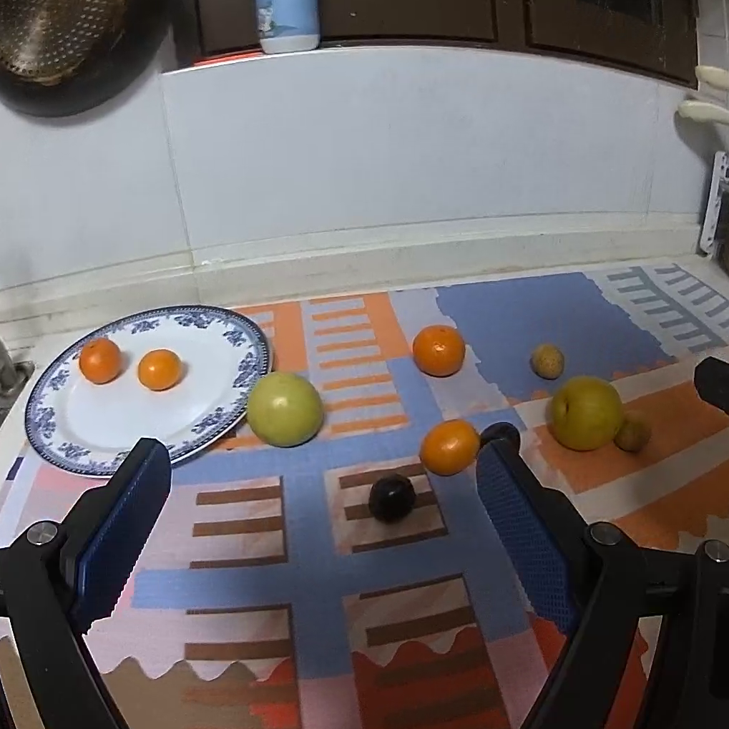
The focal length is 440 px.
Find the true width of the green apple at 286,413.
4.8 cm
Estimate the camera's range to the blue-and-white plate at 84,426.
30.4 cm
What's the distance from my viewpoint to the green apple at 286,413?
26.4 cm
